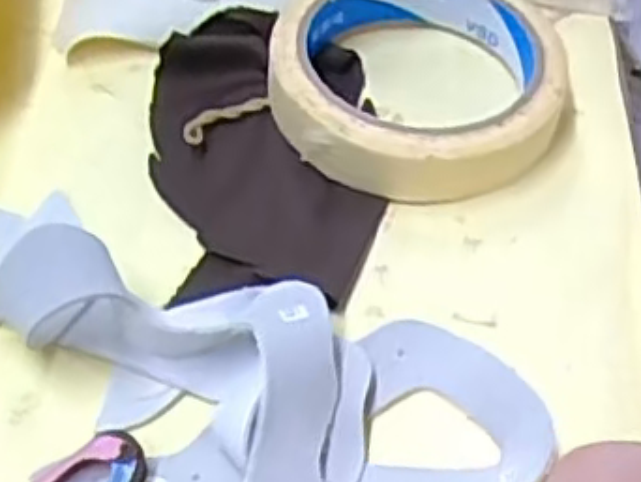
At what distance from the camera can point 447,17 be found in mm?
399

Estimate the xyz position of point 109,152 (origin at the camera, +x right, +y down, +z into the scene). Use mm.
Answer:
(-70, -29, 358)

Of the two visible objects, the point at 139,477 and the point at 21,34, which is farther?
the point at 21,34

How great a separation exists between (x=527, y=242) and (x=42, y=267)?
0.490 feet

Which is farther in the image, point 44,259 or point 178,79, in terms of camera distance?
point 178,79

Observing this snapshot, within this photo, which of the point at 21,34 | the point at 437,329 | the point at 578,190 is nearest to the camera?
the point at 437,329

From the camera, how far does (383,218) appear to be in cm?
34.7

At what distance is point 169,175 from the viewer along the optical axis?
353 mm

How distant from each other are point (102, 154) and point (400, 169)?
0.100 metres

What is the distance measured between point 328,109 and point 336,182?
0.97 inches

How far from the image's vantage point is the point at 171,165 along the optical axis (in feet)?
1.167

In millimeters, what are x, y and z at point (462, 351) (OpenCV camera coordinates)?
(41, 32, 309)

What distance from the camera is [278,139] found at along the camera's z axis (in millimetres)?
365

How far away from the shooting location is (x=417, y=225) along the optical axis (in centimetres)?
34.5

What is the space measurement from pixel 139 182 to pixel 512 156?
4.74 inches

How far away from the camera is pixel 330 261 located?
335 millimetres

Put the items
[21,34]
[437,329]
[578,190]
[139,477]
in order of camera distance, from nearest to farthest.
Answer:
[139,477]
[437,329]
[578,190]
[21,34]

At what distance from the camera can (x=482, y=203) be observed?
0.347 metres

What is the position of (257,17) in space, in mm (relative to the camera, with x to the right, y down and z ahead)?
(-22, -79, 386)

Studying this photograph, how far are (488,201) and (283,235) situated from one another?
0.067 meters

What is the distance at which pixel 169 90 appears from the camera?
1.223ft

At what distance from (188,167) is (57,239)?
0.249 ft
